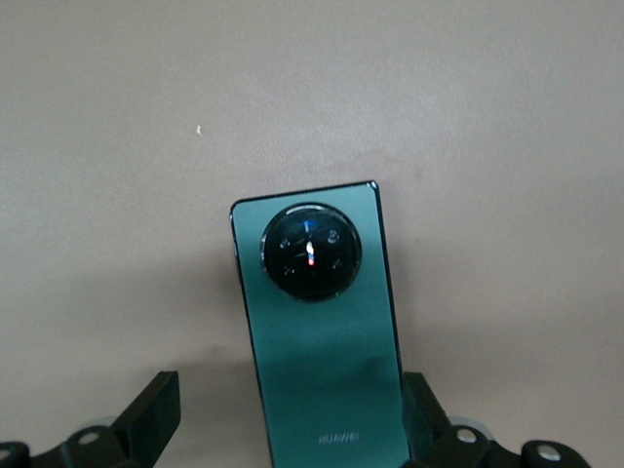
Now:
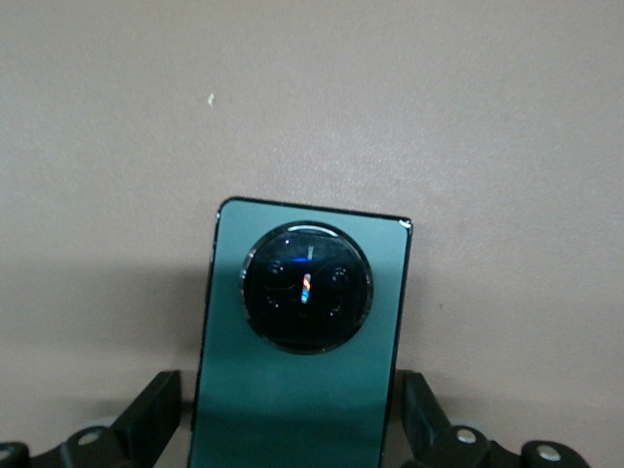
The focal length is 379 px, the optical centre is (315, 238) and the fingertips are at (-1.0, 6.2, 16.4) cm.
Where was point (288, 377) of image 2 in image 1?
[316, 320]
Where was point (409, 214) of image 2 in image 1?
[375, 175]
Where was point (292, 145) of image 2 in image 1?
[271, 148]
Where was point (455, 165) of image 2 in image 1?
[401, 128]
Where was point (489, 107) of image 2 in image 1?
[417, 74]
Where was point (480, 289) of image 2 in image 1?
[444, 218]
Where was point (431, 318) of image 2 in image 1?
[412, 250]
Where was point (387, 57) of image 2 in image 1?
[326, 56]
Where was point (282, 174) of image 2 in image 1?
[269, 172]
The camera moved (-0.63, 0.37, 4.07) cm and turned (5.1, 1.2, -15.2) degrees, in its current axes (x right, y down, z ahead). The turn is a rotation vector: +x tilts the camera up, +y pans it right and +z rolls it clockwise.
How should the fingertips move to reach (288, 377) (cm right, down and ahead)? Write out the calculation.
Match in image 1: (316, 320)
Lens distortion: small
Without the rotation = (316, 320) rotated by (-5.1, -1.2, 15.2) degrees = (281, 352)
Parallax in y = 352 - 377 = -25 px
Pixels from centre = 352 - 238 = 114 px
Depth = (focal length · move down - pixels from centre · move ahead) / parallax = (379 · 0.37 - 114 · 4.07) / (-25) = (140.23 - 463.98) / (-25) = -323.75 / (-25) = 12.9 cm
Right of the camera = (x - centre x) · depth / focal length = (288 - 315) · 12.9 / 379 = -0.9 cm
Down from the camera = (y - centre y) · depth / focal length = (377 - 238) · 12.9 / 379 = 4.7 cm
Offset = (right, down, depth) - fingertips = (-0.9, 4.7, 12.9) - (-1.0, 6.2, 16.4) = (0.1, -1.5, -3.5) cm
Between the fingers? maybe
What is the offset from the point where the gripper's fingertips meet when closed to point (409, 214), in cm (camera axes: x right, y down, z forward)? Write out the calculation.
Match in image 1: (375, 175)
Lens distortion: small
Without the rotation = (375, 175) rotated by (-5.1, -1.2, 15.2) degrees = (376, 226)
Parallax in x = 376 - 409 = -33 px
Pixels from centre = 376 - 315 = 61 px
Depth = (focal length · move right - pixels from centre · move ahead) / parallax = (379 · (-0.63) - 61 · 4.07) / (-33) = (-238.77 - 248.27) / (-33) = -487.04 / (-33) = 14.8 cm
Right of the camera = (x - centre x) · depth / focal length = (409 - 315) · 14.8 / 379 = 3.7 cm
Down from the camera = (y - centre y) · depth / focal length = (214 - 238) · 14.8 / 379 = -0.9 cm
Offset = (right, down, depth) - fingertips = (3.7, -0.9, 14.8) - (-1.0, 6.2, 16.4) = (4.7, -7.1, -1.6) cm
Between the fingers? no
